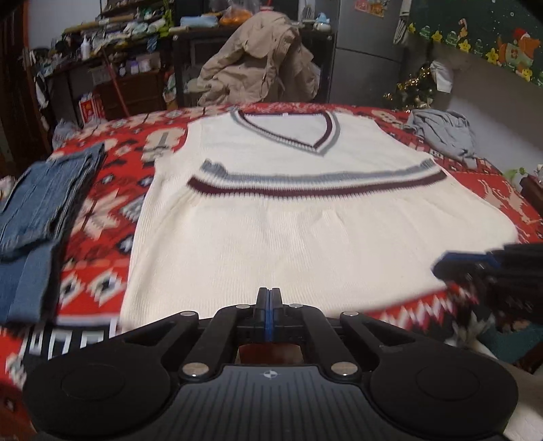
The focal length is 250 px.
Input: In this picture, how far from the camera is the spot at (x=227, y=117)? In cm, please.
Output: 42.1 cm
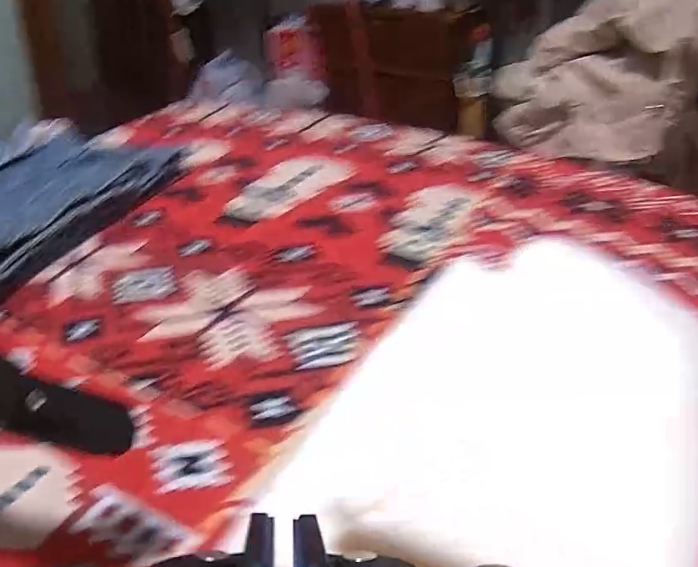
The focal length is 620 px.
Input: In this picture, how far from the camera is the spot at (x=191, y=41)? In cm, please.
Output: 215.1 cm
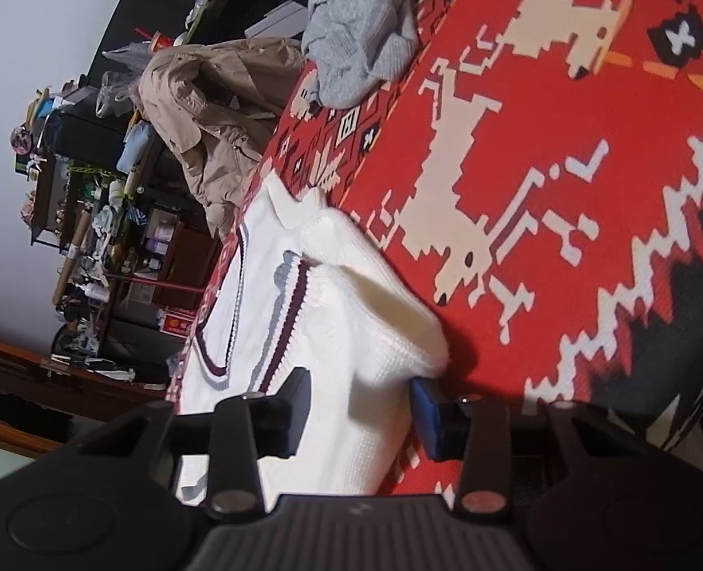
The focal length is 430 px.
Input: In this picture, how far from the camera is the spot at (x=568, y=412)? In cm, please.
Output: 8.2 cm
